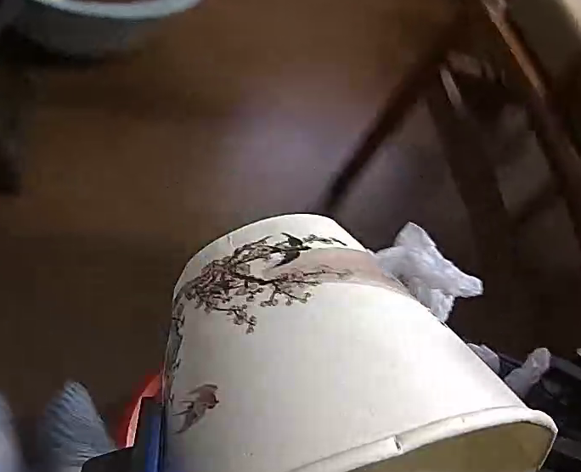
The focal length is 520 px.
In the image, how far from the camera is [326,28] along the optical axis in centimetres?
110.7

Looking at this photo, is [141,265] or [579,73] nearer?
[579,73]

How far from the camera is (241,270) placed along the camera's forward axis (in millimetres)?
129

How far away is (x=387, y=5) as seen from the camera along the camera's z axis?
4.171 feet

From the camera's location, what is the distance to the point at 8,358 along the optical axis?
547mm

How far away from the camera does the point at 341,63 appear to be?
1.056m

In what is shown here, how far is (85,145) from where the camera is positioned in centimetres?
73.3

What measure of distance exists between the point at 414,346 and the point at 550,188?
445 millimetres

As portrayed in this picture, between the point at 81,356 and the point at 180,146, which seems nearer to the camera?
the point at 81,356

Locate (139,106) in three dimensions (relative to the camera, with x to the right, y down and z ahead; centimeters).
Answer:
(-23.7, -21.4, 80.7)

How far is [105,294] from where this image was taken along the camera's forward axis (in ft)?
2.089

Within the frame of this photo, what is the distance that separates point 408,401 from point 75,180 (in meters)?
0.702

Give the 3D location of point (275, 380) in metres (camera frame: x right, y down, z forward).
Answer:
(-0.002, 0.027, 0.094)

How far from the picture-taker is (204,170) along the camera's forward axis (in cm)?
78.8

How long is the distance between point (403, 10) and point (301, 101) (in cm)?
57.5

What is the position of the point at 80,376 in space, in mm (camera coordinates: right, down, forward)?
(-248, 168, 573)

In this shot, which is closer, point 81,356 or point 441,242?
point 81,356

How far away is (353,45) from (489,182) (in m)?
0.681

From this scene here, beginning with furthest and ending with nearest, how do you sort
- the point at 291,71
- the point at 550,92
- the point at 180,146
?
the point at 291,71, the point at 180,146, the point at 550,92

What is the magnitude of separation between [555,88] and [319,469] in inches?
19.33

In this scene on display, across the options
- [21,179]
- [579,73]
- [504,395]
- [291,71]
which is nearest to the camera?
[504,395]

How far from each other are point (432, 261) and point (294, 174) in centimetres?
67.5

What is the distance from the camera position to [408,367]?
0.093 meters
